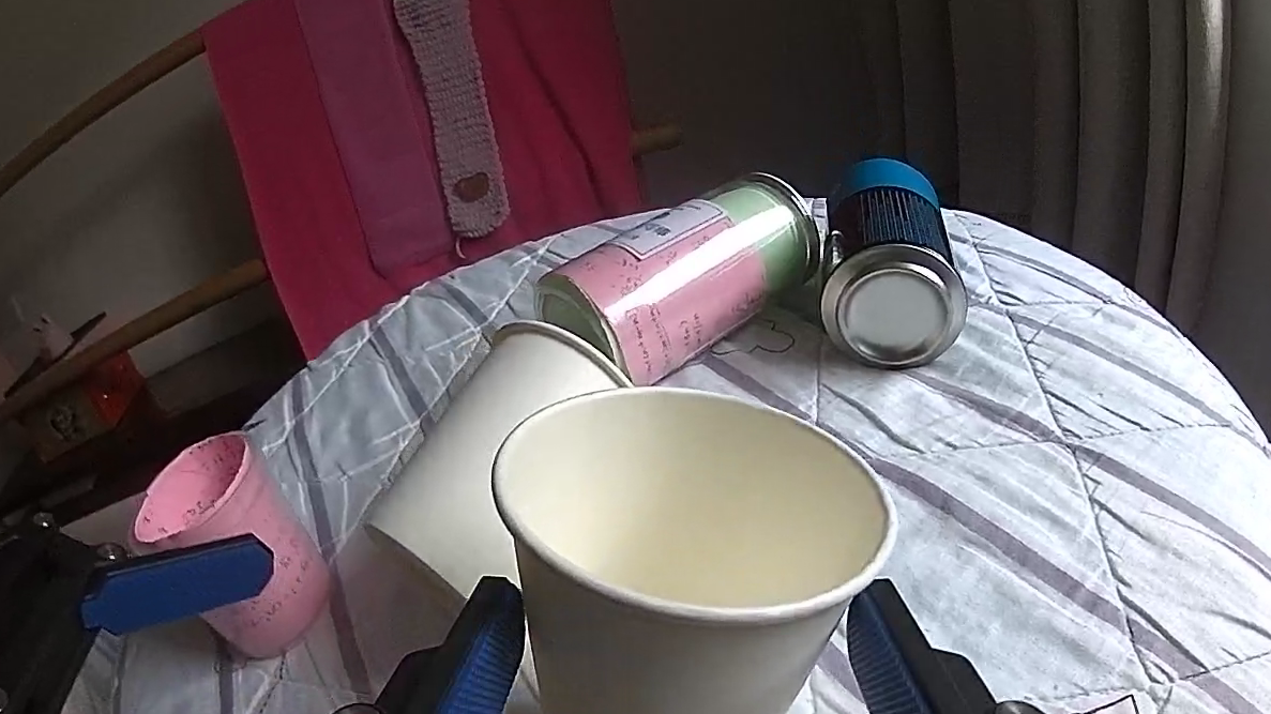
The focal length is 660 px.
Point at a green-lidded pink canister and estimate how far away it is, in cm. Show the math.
Pixel: (674, 284)
Edges: (649, 218), (714, 341)
Span in the image = sqrt((714 - 649)**2 + (341 - 218)**2) = 139 px
True span ~ 6.4 cm
Distance from the camera = focal length * true span / span in the image = 660 * 6.4 / 139 = 30.4 cm
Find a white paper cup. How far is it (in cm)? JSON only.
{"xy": [697, 541], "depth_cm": 15.1}
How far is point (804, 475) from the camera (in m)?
0.137
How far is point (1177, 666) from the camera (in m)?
0.143
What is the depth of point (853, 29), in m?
1.206
